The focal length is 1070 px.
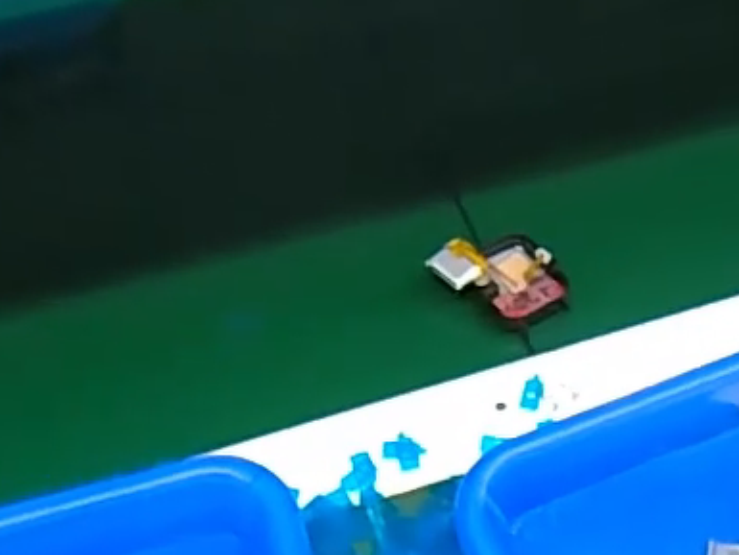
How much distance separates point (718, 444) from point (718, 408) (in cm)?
1.4

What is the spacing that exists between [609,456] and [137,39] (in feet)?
2.44

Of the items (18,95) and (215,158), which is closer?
(18,95)

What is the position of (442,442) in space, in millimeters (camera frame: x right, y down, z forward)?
(28, 64, 413)

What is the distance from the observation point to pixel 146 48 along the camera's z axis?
3.345 feet

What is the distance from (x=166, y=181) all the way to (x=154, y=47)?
127 millimetres

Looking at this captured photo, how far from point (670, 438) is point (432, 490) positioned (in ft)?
0.31

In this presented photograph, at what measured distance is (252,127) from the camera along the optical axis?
1.08 m

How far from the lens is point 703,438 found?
0.40 m

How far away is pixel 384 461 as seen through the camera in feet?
1.34

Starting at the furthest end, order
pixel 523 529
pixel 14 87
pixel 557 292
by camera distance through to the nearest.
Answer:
pixel 14 87
pixel 557 292
pixel 523 529

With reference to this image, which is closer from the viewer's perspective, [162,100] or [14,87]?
[14,87]

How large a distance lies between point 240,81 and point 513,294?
0.67 meters

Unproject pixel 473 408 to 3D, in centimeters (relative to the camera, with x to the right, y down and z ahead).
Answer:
(4.1, 5.2, 42.2)

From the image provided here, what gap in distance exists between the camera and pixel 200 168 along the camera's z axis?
1069 millimetres

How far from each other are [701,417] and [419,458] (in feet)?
0.36

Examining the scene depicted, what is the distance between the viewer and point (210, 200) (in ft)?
3.54

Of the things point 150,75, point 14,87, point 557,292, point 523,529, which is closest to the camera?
point 523,529

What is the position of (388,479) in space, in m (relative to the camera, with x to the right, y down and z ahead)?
(0.007, 0.077, 0.406)

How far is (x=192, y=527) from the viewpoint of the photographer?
1.225 feet

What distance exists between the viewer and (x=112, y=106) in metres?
1.03

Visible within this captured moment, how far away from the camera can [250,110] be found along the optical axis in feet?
3.52

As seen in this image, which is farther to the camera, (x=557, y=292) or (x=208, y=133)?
(x=208, y=133)
